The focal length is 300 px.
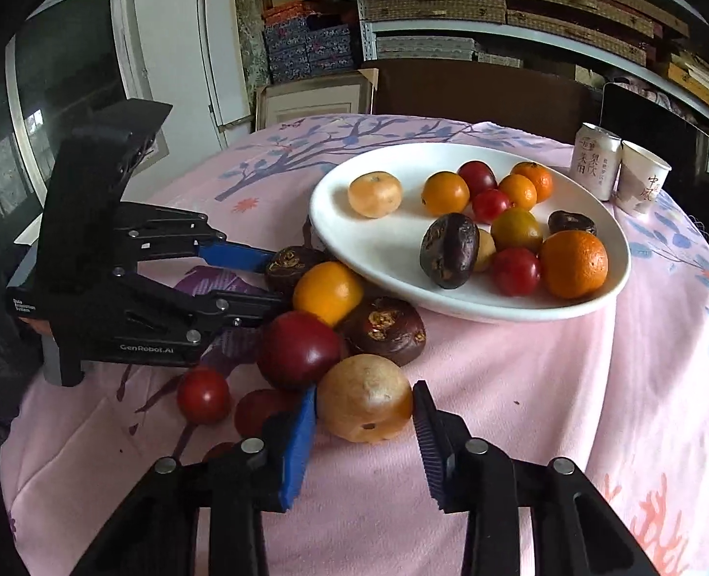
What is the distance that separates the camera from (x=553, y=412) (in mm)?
115

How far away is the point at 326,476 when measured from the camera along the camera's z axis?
0.11 metres

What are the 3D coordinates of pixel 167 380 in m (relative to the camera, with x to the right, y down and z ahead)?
(-0.120, 0.056, 0.157)

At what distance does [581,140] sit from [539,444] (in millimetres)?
343

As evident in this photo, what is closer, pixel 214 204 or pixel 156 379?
pixel 156 379

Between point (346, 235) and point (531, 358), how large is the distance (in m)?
0.15

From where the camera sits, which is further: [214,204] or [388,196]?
[214,204]

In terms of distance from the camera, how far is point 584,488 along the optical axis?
4.7 cm

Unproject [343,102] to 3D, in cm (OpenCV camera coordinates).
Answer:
(-5.5, -78.4, 109.5)

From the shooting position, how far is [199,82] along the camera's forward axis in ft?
3.36

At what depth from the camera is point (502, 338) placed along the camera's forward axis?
0.15 m

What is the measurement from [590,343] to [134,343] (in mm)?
243

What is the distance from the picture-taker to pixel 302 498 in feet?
0.34

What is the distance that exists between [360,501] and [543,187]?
28.0cm

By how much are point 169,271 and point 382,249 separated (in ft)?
0.65

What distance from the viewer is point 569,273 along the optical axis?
13.5 cm

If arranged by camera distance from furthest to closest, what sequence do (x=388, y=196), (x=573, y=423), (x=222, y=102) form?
1. (x=222, y=102)
2. (x=388, y=196)
3. (x=573, y=423)

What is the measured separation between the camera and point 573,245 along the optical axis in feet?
0.44

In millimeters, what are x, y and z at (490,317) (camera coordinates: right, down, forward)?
(61, 12, 125)

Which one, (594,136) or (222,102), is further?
(222,102)

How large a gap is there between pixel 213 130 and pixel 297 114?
42.5 cm

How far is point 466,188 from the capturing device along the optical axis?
21.5 centimetres

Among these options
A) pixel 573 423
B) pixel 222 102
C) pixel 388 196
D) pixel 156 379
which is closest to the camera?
pixel 573 423
